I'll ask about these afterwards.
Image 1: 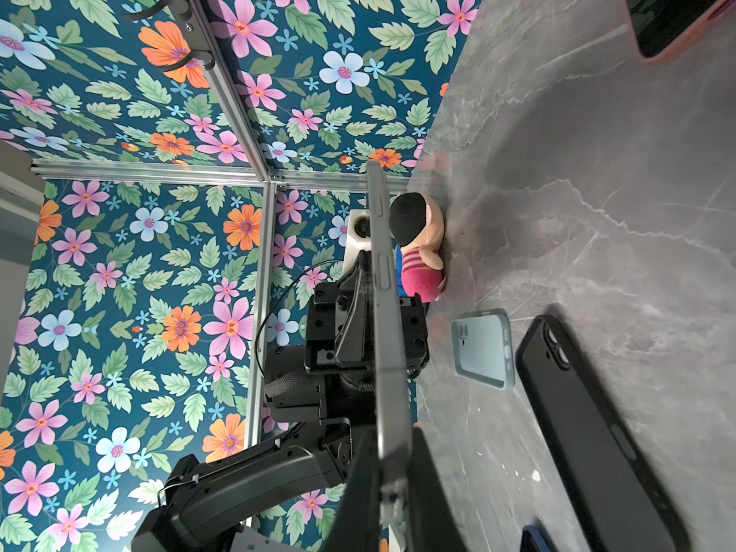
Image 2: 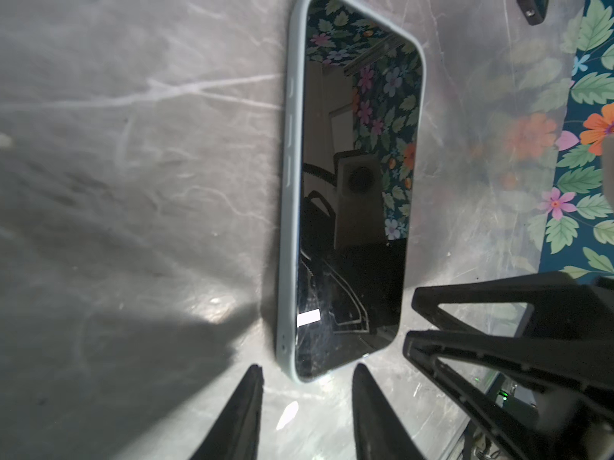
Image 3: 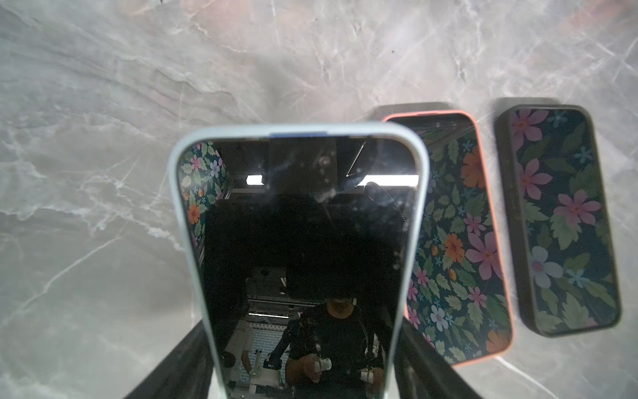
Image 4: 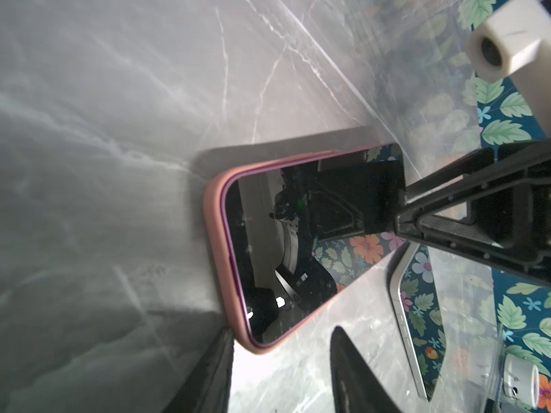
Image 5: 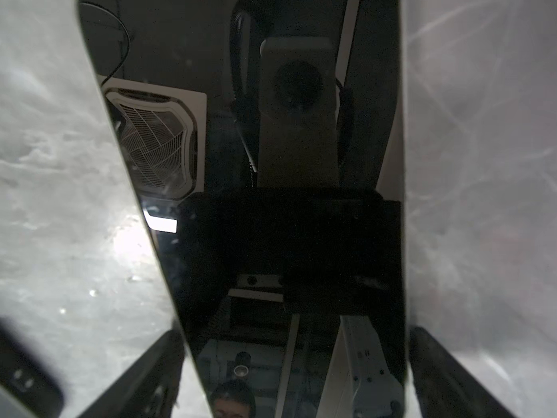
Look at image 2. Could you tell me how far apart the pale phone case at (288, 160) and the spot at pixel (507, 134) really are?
It's about 0.298 m.
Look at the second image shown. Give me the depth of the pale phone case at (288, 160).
Somewhere near 0.102 m.
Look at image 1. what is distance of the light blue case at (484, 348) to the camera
I'd estimate 0.371 m.
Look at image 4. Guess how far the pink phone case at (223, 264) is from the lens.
Maybe 0.089 m.
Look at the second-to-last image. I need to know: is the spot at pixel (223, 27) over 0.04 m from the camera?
Yes.
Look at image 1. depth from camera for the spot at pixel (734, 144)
Roughly 0.125 m.
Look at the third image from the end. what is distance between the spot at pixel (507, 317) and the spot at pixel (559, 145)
0.120 m or so.
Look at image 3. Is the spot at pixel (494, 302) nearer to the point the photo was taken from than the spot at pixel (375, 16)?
Yes.
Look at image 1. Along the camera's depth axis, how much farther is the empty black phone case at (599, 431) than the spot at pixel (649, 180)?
My estimate is 0.039 m.
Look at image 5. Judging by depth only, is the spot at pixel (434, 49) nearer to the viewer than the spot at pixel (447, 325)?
Yes.
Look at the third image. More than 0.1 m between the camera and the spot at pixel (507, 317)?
Yes.
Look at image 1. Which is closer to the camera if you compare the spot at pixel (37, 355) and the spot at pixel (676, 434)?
The spot at pixel (676, 434) is the nearer one.
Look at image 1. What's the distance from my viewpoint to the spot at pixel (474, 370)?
0.405 m, roughly.
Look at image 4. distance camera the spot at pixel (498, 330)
The camera is 0.528 m from the spot at pixel (498, 330).
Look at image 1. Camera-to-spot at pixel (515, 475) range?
0.313 m from the camera.
